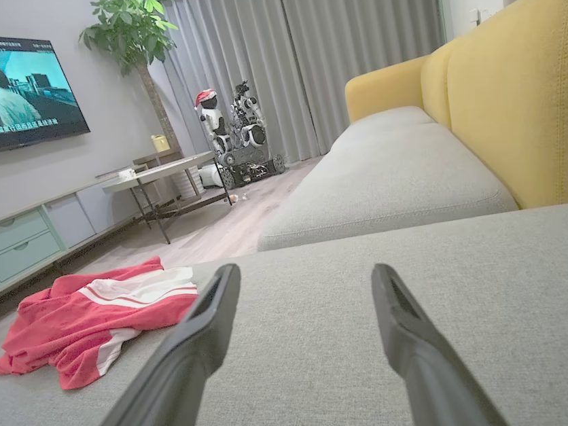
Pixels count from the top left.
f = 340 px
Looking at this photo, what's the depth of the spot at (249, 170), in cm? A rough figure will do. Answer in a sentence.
The spot at (249, 170) is at a depth of 358 cm.
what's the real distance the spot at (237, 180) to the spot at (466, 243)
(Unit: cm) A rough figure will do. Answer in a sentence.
Taking depth into account, the spot at (237, 180) and the spot at (466, 243) are 326 cm apart.
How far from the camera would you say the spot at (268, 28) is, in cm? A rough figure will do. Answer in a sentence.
The z-distance from the camera to the spot at (268, 28) is 372 cm.
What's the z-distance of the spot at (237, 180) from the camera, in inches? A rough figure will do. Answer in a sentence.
The camera sees the spot at (237, 180) at a depth of 140 in.
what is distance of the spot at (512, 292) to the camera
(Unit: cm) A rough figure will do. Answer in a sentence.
The estimated depth of the spot at (512, 292) from the camera is 27 cm.
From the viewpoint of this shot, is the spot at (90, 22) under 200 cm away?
No.
